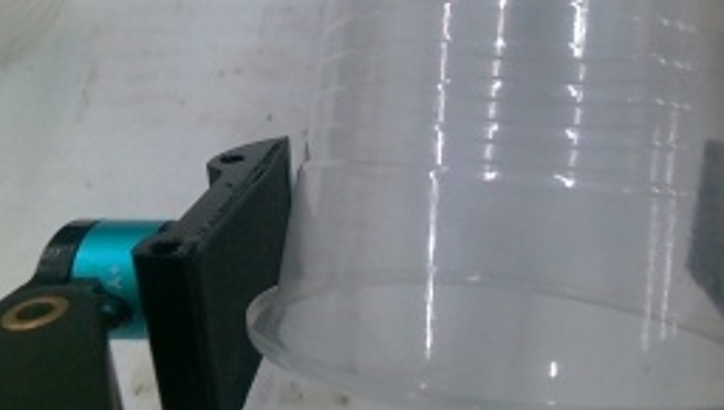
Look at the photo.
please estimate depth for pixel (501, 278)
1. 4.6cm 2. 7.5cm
2. 7.5cm
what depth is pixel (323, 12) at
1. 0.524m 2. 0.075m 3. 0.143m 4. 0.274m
4. 0.274m
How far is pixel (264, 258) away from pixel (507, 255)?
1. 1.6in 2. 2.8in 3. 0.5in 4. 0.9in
1. 1.6in
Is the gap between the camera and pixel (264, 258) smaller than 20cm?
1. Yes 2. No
1. Yes
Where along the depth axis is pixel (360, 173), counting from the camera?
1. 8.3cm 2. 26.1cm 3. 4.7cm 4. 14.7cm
1. 8.3cm
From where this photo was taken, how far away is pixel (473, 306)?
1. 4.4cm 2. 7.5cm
2. 7.5cm
